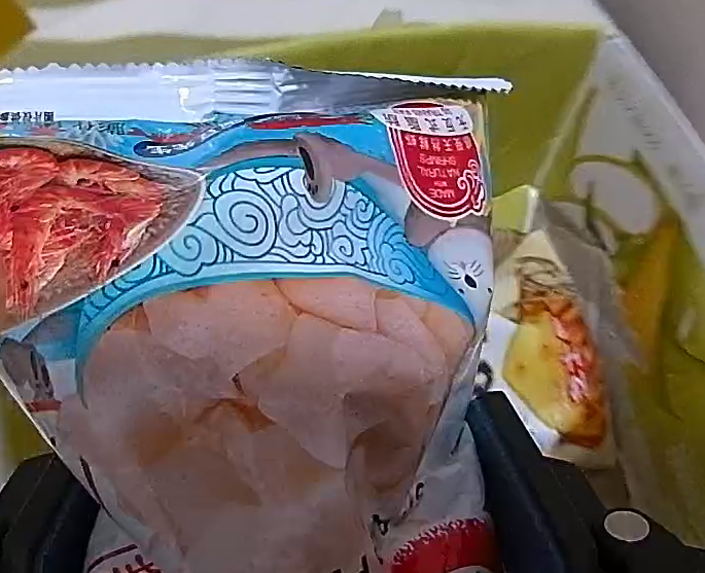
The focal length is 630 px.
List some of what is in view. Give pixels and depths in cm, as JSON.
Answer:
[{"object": "green bin", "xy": [696, 331], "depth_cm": 22.8}]

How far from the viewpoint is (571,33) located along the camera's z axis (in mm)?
230

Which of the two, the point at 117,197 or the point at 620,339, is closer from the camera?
the point at 117,197

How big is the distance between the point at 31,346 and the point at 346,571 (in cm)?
5.0

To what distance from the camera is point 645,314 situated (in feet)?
0.83

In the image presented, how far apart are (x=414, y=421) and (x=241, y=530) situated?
2.9 centimetres

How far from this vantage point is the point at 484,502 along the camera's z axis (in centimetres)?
9.5

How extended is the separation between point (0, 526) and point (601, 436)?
0.740 ft

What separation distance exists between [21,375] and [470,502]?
6.8cm

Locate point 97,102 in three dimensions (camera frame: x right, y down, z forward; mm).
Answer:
(-38, -27, 86)

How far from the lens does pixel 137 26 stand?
1.839 ft

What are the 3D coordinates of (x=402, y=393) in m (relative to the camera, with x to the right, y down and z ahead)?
(0.007, 0.015, 0.087)

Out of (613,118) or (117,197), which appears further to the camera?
(613,118)

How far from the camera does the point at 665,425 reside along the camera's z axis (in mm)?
248

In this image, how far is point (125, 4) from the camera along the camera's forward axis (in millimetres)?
566

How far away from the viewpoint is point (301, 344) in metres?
0.08

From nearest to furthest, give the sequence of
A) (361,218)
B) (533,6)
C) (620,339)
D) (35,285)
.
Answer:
(35,285) < (361,218) < (620,339) < (533,6)

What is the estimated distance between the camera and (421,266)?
9.5 centimetres
